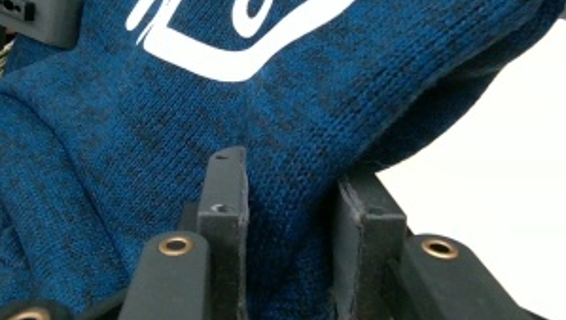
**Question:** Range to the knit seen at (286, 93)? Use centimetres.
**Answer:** The knit seen at (286, 93) has a depth from the camera of 8.8 cm.

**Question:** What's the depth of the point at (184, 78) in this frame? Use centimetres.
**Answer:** The range from the camera to the point at (184, 78) is 12.0 cm.

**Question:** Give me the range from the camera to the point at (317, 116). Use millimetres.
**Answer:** The point at (317, 116) sits 81 mm from the camera.

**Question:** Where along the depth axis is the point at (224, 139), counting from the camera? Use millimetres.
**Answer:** The point at (224, 139) is at a depth of 106 mm.

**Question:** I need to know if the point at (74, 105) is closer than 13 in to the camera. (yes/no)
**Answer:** Yes

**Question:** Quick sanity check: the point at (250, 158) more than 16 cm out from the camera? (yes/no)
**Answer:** No

